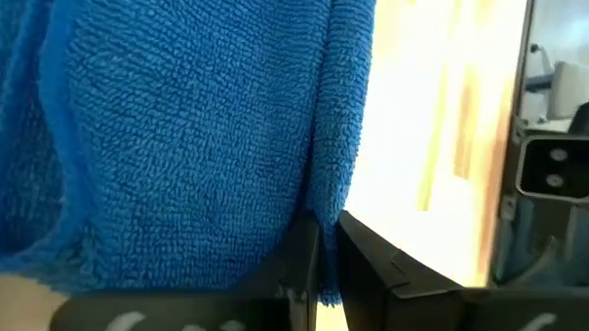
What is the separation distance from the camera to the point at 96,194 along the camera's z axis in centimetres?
7.4

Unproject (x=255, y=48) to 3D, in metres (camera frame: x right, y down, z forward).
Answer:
(-0.012, -0.036, 0.098)

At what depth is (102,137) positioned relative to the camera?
0.244 feet

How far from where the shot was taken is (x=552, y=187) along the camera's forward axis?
22.0 cm

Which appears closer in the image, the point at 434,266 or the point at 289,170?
the point at 289,170

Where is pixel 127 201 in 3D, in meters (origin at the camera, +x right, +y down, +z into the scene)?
(-0.042, 0.009, 0.078)

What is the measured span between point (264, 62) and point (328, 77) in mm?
21

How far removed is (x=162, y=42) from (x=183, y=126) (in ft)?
0.071

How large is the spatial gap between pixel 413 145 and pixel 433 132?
0.061 feet

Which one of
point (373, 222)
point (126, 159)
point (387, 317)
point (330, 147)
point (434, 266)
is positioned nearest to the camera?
point (387, 317)

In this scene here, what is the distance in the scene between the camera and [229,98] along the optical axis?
9.3 centimetres

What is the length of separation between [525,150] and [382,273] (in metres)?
0.222

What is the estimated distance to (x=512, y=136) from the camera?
227 mm

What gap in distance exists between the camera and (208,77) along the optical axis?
89mm

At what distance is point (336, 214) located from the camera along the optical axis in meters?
0.096

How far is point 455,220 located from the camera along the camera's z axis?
7.48 inches

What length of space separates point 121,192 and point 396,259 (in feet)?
0.220

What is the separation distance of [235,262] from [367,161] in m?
0.069

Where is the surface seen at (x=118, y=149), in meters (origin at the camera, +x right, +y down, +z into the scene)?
(-0.043, -0.004, 0.077)

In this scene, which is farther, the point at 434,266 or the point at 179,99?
the point at 434,266

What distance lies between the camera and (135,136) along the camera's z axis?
79 mm

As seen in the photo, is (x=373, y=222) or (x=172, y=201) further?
(x=373, y=222)

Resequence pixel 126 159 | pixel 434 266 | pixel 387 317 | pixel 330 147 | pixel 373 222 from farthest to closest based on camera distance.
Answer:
pixel 434 266, pixel 373 222, pixel 330 147, pixel 126 159, pixel 387 317
